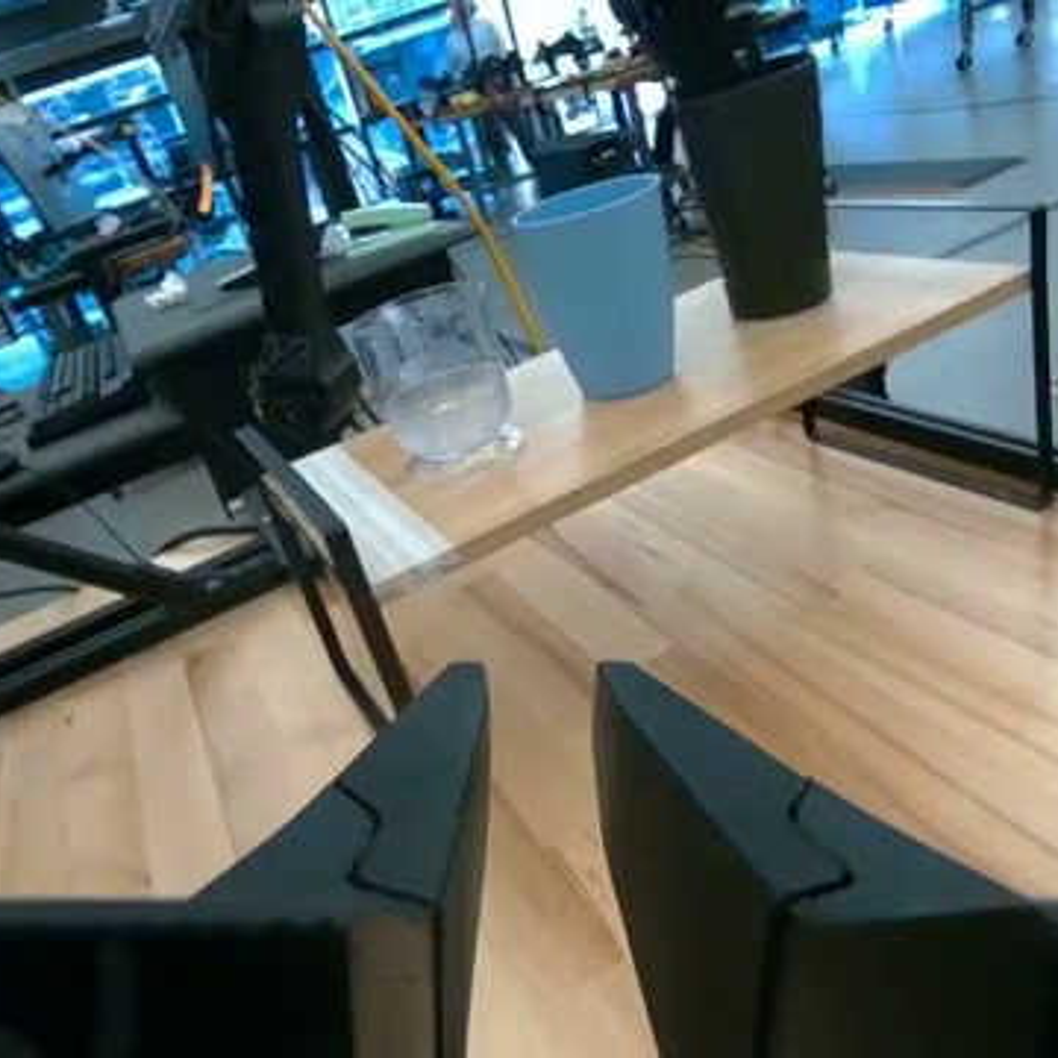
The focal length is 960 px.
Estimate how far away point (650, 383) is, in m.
0.520
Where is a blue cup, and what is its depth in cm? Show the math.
Position in the image: (592, 236)
Edge pixels: (584, 189), (619, 398)
Size in pixels = √((619 − 584)² + (398 − 189)²) = 212 px
True size ≈ 11.2 cm
Distance from the camera = focal length × true size ÷ size in pixels = 960 × 11.2 ÷ 212 = 50.7 cm
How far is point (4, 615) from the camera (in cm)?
88.8
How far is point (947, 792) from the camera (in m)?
0.413
